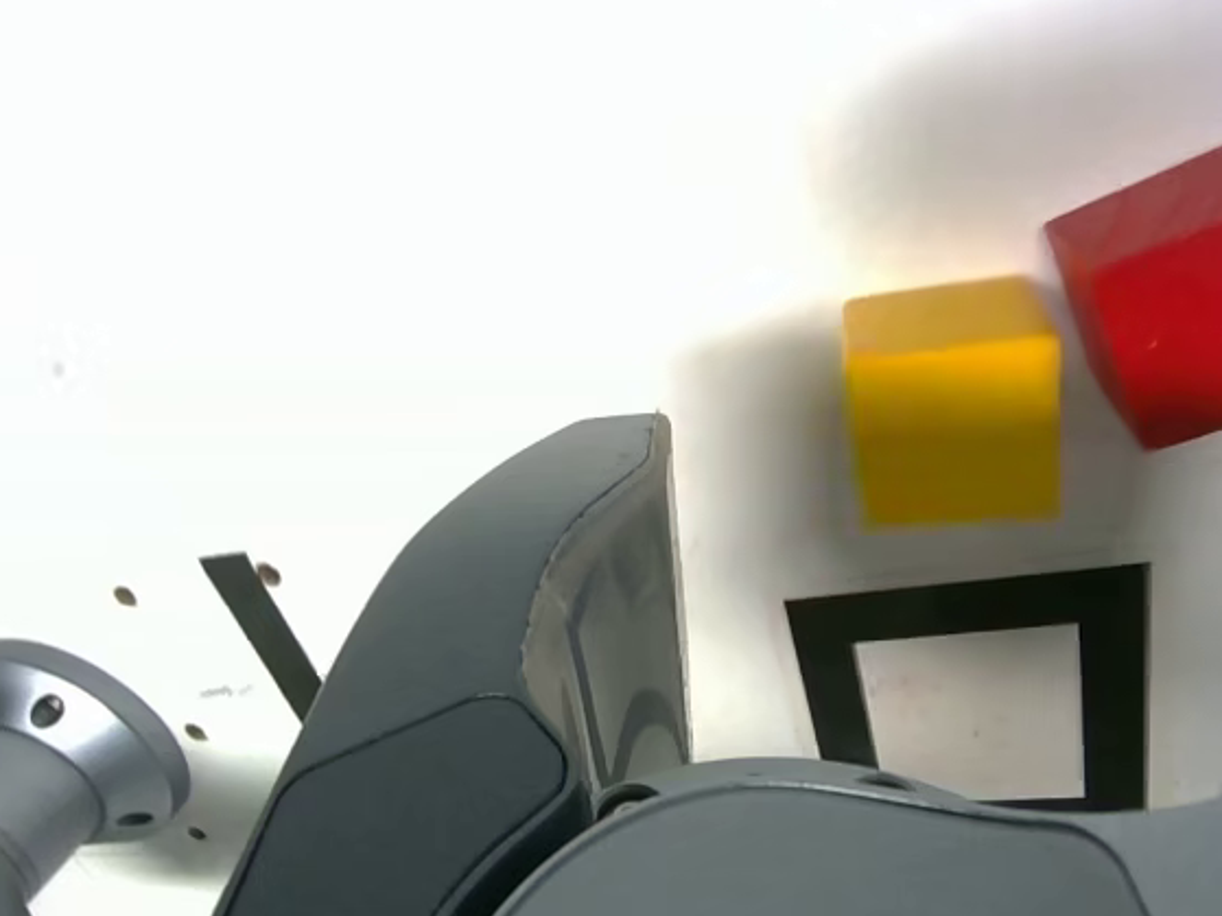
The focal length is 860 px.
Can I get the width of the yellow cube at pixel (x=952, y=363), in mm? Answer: 40 millimeters
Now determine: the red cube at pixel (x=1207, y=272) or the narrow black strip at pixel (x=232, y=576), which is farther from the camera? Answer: The narrow black strip
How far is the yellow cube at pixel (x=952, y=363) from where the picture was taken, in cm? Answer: 17 centimeters
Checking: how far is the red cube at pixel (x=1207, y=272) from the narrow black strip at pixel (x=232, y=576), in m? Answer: 0.29 meters
